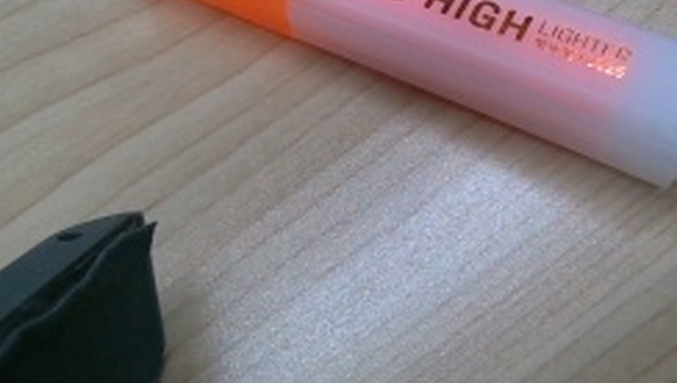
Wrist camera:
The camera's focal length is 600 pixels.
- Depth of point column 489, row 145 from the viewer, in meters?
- About 0.109 m.
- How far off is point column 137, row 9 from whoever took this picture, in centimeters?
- About 13.2 cm.
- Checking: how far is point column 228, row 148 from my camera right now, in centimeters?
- About 11.4 cm.
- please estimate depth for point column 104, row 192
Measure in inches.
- About 4.4 in.
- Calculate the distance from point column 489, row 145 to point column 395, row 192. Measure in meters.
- About 0.020 m.
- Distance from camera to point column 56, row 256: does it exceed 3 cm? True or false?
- True.
